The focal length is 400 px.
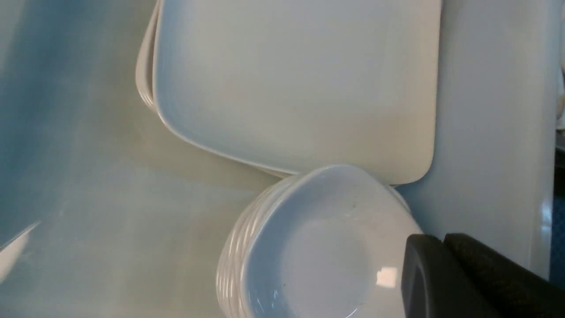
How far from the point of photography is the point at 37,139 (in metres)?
0.294

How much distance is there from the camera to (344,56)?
333 millimetres

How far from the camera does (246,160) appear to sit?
0.290m

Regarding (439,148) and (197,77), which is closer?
(197,77)

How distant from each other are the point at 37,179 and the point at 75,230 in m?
0.046

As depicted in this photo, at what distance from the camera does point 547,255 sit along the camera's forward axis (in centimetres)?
25.7

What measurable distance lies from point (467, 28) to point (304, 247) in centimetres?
24.0

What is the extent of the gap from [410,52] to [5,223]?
345 mm

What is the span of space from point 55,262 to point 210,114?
153 mm

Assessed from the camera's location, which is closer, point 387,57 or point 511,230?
point 511,230

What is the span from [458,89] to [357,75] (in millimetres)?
88

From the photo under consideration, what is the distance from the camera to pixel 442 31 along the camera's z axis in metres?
0.377

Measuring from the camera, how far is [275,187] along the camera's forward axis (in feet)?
0.872

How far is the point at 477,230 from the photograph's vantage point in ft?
0.959

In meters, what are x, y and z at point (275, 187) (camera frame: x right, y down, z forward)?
(-0.006, 0.015, 0.266)

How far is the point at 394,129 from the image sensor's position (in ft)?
1.105

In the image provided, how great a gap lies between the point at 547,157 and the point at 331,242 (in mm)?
156

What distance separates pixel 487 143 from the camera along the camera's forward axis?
0.991 feet

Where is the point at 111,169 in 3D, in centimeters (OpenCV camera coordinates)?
(-13.3, 0.5, 30.8)

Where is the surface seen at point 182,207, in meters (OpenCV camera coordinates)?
(-0.082, 0.035, 0.321)
